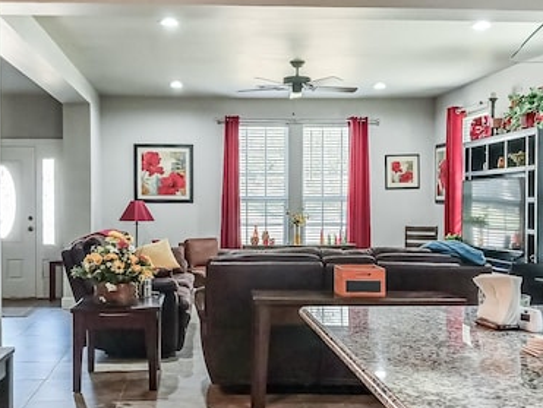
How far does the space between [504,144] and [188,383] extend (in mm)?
3851

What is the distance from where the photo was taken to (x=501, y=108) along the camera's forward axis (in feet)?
26.5

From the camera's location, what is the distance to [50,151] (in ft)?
32.8

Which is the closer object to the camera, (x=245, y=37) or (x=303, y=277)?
(x=303, y=277)

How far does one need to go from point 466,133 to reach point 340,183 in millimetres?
1971

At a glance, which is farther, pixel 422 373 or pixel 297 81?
pixel 297 81

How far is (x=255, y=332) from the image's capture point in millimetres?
4022

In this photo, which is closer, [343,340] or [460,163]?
[343,340]

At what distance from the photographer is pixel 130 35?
6.51 meters

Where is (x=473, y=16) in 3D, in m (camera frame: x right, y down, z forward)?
(1.21, -1.12, 4.45)

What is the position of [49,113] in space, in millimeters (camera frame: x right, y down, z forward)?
(-2987, -1213, 10024)

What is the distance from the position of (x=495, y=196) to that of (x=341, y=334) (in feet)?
17.4

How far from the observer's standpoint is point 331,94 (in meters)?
9.69

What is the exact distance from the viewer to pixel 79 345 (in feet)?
15.6

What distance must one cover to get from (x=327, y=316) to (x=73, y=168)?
7102mm

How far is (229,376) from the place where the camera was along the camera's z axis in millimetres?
4806

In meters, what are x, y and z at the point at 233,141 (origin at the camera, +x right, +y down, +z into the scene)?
(-0.51, -0.85, 10.02)

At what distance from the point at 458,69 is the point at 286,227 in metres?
3.34

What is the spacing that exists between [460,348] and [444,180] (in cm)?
763

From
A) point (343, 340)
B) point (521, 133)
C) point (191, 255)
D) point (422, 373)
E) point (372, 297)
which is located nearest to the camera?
point (422, 373)

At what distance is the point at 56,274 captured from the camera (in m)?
9.70

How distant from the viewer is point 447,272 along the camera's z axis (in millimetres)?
4682

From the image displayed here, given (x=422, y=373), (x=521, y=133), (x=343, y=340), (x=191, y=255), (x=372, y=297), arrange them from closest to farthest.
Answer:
1. (x=422, y=373)
2. (x=343, y=340)
3. (x=372, y=297)
4. (x=521, y=133)
5. (x=191, y=255)
